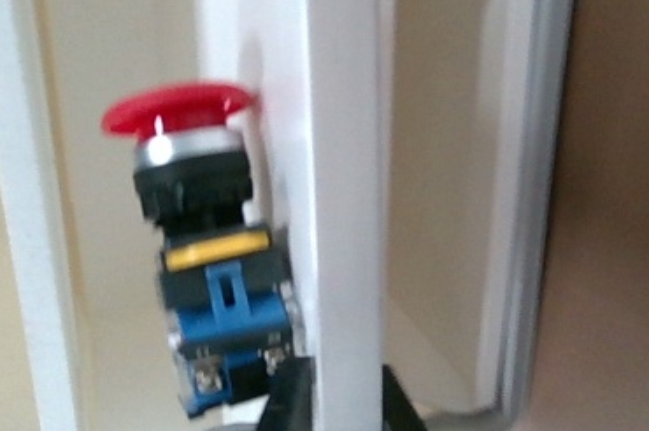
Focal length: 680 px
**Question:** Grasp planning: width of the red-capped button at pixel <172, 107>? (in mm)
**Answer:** approx. 13 mm

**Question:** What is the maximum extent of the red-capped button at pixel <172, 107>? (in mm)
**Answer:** approx. 41 mm

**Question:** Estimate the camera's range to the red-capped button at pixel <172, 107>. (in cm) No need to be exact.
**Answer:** approx. 18 cm

